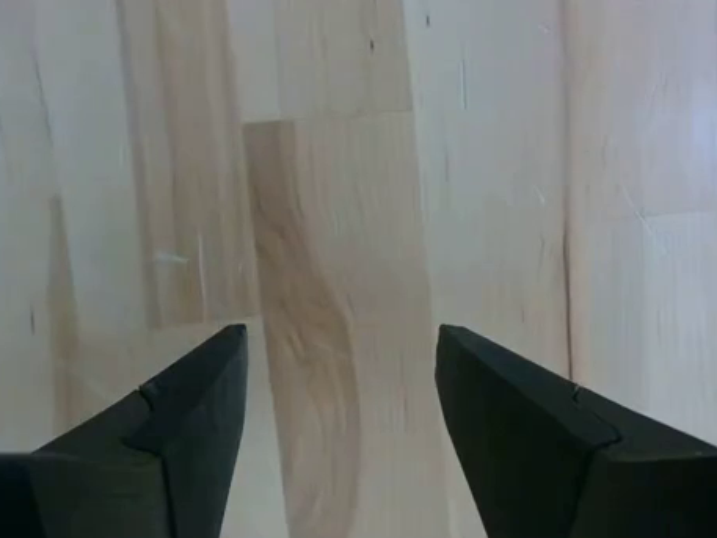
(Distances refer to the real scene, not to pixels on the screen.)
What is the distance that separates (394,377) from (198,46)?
0.095 metres

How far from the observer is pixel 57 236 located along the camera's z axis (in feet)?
0.368

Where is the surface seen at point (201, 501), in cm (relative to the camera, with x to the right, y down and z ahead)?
(-2.2, 3.3, 7.0)

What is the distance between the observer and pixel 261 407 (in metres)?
0.127

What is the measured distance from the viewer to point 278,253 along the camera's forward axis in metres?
0.125

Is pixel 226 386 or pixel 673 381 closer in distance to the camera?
pixel 226 386

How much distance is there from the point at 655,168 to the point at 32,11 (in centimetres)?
16.3

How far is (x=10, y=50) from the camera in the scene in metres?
0.107

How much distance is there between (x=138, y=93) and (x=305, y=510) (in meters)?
0.112

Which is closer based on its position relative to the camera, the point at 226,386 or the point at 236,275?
the point at 226,386

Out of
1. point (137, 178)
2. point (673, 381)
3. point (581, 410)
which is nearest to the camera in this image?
point (581, 410)

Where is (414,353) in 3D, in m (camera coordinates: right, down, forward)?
(0.014, 0.022, 0.136)

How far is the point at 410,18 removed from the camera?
129 mm

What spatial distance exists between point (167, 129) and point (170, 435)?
0.267ft

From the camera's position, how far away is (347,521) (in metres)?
0.135

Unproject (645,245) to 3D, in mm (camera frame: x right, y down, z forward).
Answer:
(79, -7, 150)

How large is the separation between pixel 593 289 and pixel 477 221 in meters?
0.039

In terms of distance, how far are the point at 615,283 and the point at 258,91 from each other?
10.9 cm

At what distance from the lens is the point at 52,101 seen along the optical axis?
0.360 feet

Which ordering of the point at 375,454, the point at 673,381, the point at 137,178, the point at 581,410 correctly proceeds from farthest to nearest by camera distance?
1. the point at 673,381
2. the point at 375,454
3. the point at 137,178
4. the point at 581,410

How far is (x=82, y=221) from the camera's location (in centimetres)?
11.3

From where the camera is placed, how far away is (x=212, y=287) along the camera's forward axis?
122 millimetres

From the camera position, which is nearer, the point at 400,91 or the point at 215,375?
the point at 215,375
